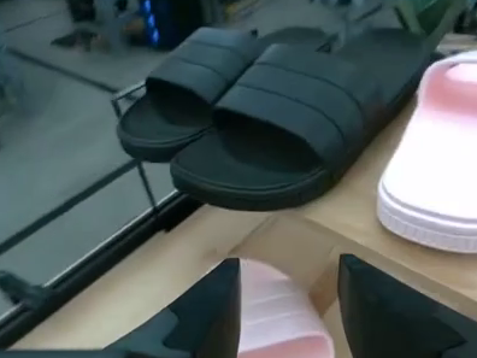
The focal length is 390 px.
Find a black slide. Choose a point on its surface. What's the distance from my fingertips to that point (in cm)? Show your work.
Where the fingertips would meet: at (286, 273), depth ≈ 11.0 cm
Black slide: at (310, 104), depth ≈ 26.9 cm
Ahead = object depth - fingertip depth = 26.9 - 11.0 = 15.9 cm
Right of the fingertips ≈ 3.1 cm
Down from the fingertips ≈ -8.9 cm
Straight-line distance = sqrt(ahead^2 + right^2 + down^2) = sqrt(15.9^2 + 3.1^2 + (-8.9)^2) = 18.5 cm
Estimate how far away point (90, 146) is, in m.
2.313
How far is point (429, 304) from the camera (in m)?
0.074
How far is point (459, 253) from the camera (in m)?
0.226
